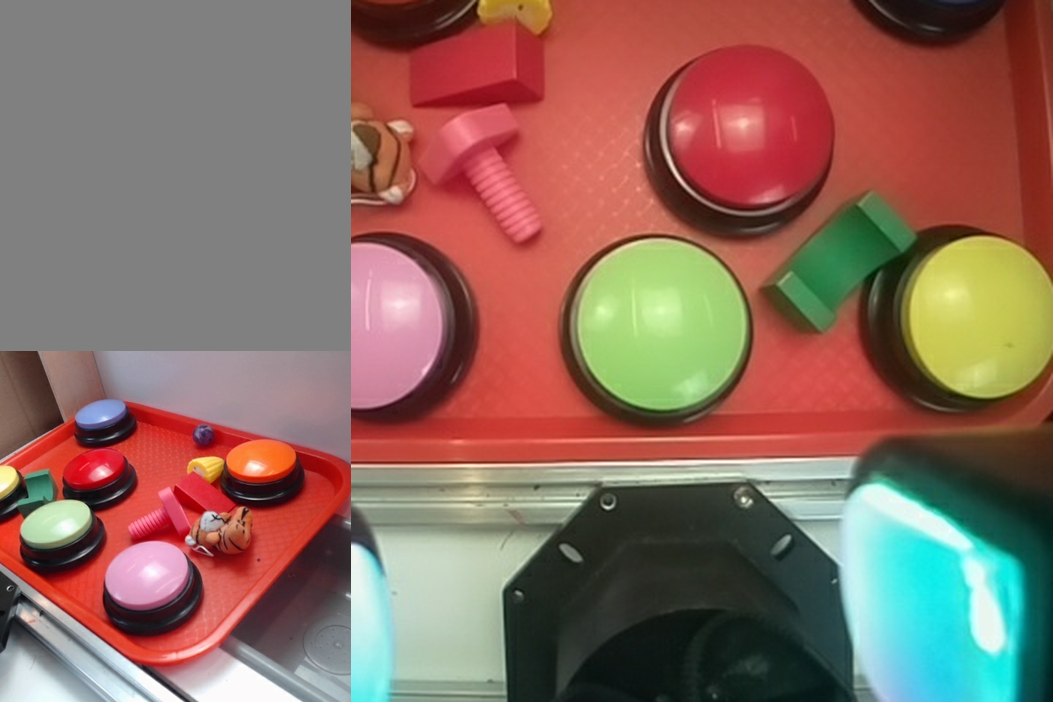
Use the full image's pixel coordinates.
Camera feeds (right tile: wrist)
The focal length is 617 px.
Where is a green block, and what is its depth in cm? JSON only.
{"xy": [836, 261], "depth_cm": 28.0}
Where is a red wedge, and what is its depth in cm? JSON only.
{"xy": [480, 68], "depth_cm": 27.7}
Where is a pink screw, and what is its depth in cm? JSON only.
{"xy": [488, 172], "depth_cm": 26.8}
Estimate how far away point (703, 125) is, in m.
0.263
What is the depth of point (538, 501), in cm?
28.4
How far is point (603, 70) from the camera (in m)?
0.294
